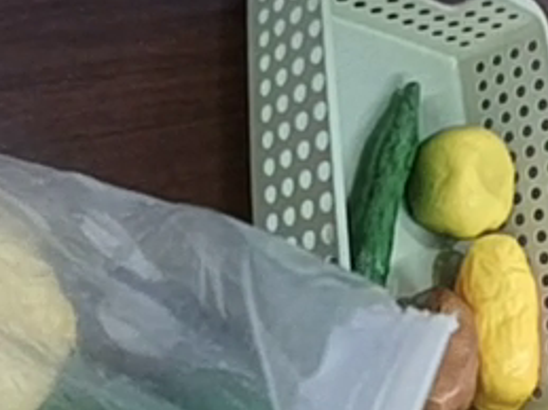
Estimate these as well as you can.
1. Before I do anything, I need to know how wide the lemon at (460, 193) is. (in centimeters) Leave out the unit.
6.9
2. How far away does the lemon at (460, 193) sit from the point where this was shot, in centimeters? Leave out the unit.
43.0
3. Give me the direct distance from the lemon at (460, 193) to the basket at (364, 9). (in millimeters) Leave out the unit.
135
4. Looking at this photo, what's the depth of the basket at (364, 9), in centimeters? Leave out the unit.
45.8
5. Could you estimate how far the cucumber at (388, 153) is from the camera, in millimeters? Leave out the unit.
430
